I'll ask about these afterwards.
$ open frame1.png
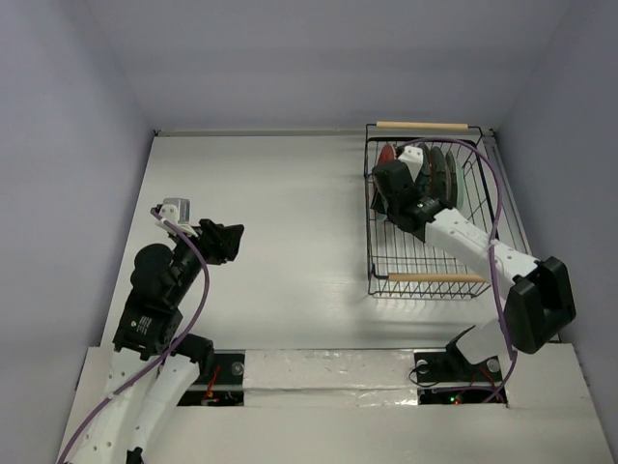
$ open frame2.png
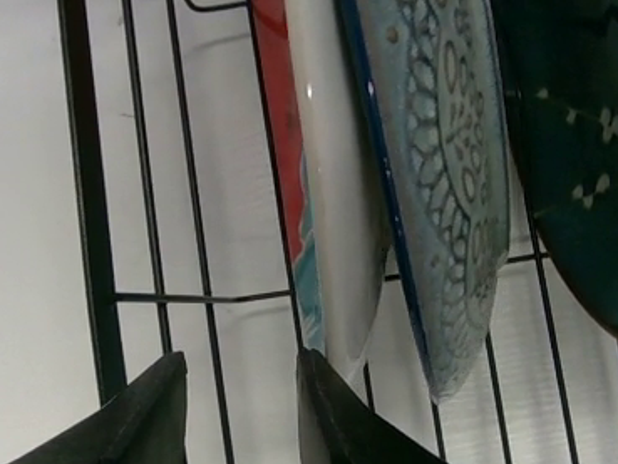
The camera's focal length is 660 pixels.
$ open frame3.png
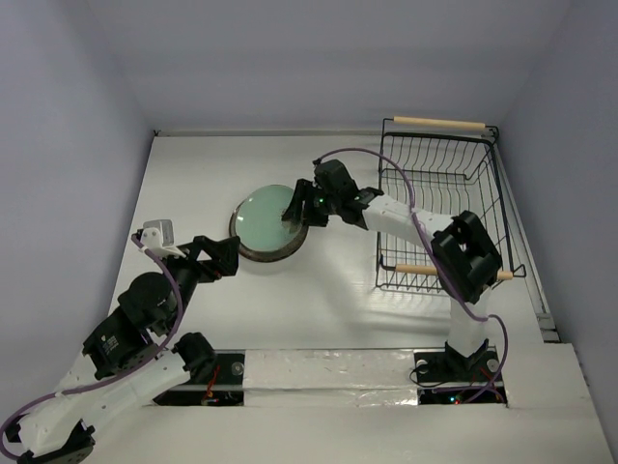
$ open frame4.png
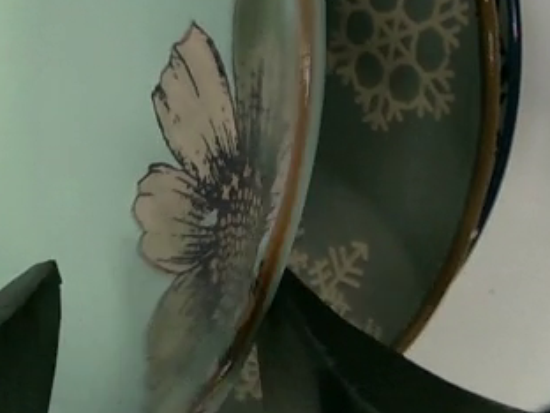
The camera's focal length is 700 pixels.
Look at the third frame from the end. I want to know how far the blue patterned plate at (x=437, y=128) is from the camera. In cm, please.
Approximately 11.1 centimetres
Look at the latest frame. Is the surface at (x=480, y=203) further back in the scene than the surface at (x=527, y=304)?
No
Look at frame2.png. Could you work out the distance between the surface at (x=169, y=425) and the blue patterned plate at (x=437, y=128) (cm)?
Approximately 7.0 centimetres
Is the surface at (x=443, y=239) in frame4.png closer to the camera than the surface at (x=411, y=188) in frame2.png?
No
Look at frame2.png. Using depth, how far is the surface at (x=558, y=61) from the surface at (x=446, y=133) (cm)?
Approximately 16.2 centimetres
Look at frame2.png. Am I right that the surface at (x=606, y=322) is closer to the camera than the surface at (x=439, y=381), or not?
No
